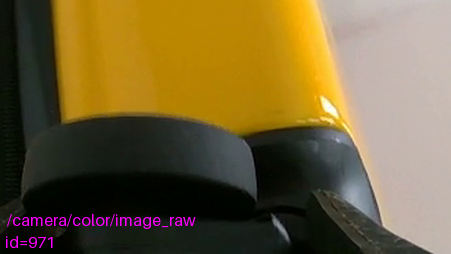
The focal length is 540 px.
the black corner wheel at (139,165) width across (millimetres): 22
